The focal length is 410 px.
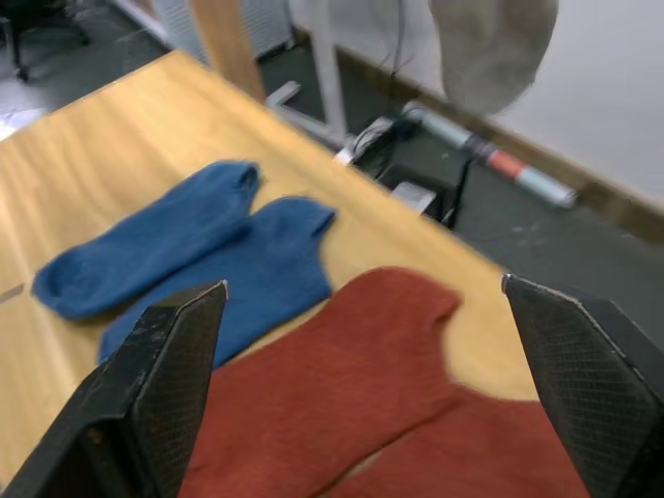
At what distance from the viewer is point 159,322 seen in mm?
72

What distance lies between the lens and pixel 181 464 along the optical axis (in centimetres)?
7.2

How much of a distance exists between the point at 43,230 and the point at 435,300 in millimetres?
322

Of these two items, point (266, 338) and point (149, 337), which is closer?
point (149, 337)

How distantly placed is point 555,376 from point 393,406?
144 millimetres

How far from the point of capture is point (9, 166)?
0.394 m

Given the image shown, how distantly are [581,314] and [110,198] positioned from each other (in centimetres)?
36.2

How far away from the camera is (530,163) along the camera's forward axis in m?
1.145

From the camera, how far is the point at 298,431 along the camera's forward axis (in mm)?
209

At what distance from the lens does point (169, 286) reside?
269 millimetres

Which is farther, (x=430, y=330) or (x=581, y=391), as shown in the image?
(x=430, y=330)

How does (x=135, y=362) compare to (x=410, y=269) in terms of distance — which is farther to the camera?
(x=410, y=269)

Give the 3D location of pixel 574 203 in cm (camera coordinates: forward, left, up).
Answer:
(109.3, -66.4, 11.9)

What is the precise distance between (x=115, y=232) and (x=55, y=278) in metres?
0.051

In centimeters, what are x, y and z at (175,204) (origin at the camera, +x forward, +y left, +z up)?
(31.8, 12.5, 3.4)

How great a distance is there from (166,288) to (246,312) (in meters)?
0.059

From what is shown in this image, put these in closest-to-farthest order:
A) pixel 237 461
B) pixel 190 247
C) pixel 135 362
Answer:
1. pixel 135 362
2. pixel 237 461
3. pixel 190 247

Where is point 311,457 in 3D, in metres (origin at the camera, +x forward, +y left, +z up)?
(0.202, 0.011, -0.106)

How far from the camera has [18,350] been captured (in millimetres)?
277

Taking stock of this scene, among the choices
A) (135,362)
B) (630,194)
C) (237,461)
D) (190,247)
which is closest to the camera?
(135,362)

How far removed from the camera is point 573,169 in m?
1.041

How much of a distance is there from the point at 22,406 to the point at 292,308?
182 millimetres

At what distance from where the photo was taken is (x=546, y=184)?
3.577 feet
